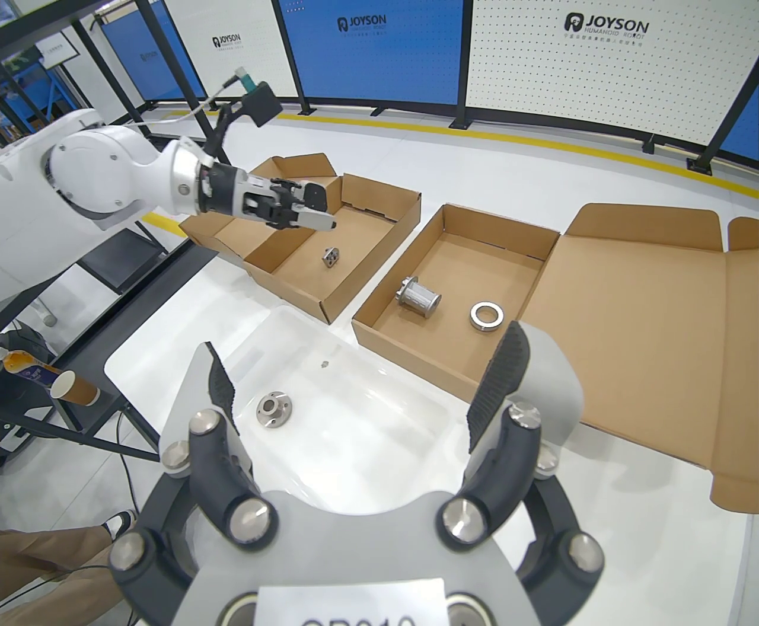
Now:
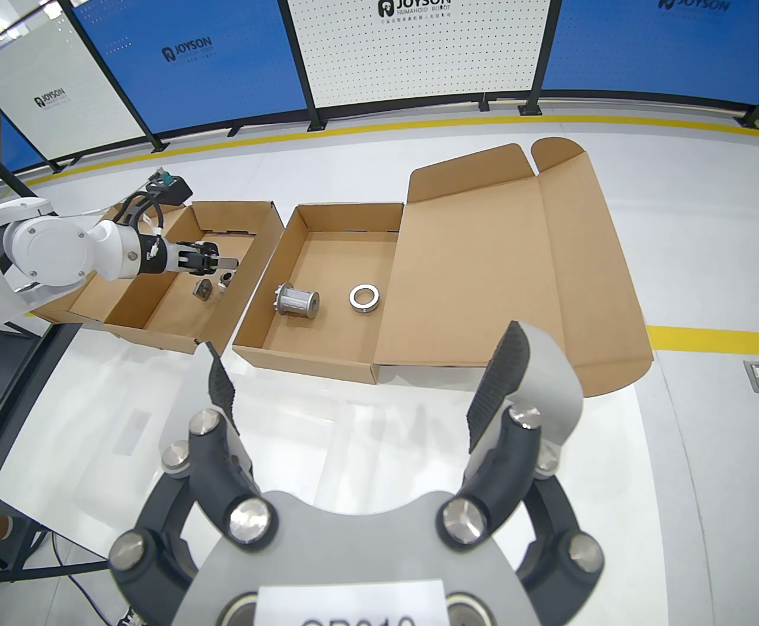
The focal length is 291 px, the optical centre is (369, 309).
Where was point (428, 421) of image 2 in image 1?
hidden
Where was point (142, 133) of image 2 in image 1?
[296, 93]
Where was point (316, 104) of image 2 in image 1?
[468, 103]
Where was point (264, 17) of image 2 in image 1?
[445, 7]
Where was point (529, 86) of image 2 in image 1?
[706, 142]
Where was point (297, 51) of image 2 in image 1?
[466, 46]
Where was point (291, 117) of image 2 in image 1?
[437, 109]
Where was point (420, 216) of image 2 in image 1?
[577, 252]
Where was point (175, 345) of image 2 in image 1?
[295, 300]
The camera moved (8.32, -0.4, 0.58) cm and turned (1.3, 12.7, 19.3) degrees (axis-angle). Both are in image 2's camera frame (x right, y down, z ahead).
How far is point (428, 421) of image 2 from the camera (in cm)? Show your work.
In image 1: hidden, so can't triangulate
Depth by eye: about 37.0 cm
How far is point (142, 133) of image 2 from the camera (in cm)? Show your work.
In image 1: (296, 93)
Lens distortion: too large to triangulate
Depth by eye: about 181.0 cm
